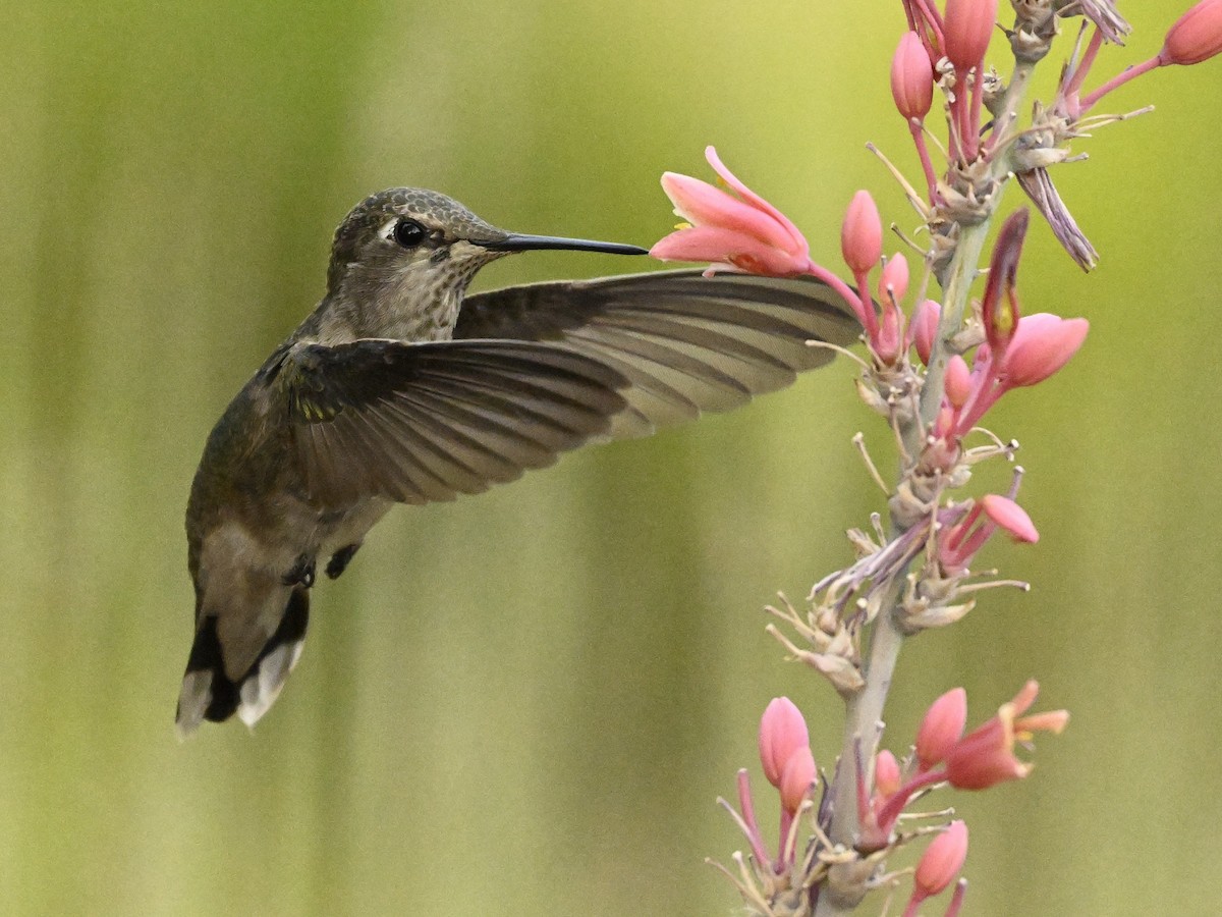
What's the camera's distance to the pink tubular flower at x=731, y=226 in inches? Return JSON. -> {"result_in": 8.1}
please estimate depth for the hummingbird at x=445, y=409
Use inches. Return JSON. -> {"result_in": 10.5}
